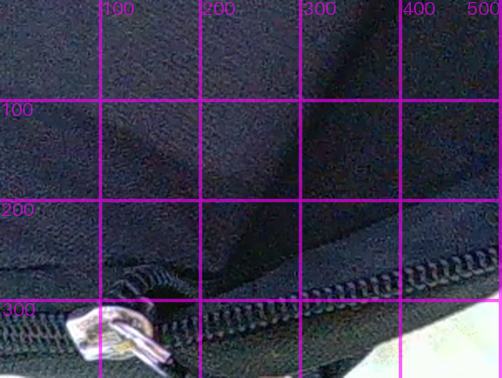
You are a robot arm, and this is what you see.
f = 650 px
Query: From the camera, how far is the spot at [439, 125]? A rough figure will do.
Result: Roughly 160 mm.
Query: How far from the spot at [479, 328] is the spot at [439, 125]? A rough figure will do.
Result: Roughly 65 mm.
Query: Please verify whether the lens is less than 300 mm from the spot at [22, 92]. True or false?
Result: True.
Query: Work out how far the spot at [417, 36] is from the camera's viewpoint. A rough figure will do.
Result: Roughly 157 mm.
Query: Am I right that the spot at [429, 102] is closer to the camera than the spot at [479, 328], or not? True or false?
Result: True.
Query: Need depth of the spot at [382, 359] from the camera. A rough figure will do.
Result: Roughly 197 mm.
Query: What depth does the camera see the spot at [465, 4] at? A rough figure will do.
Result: Roughly 157 mm.
